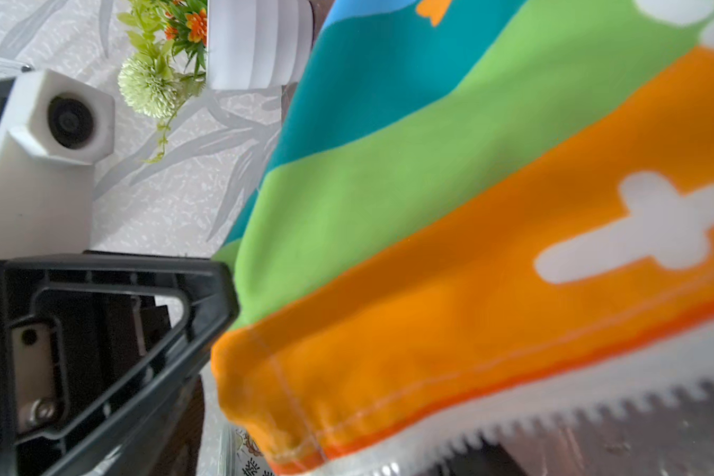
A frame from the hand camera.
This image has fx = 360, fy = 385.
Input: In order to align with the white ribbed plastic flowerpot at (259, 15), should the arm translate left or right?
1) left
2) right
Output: 1
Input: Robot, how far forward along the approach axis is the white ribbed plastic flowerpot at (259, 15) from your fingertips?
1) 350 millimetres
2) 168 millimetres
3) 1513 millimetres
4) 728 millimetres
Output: 1
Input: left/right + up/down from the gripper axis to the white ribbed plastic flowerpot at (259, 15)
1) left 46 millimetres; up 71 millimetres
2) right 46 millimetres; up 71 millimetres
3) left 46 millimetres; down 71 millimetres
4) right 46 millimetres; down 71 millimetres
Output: 1
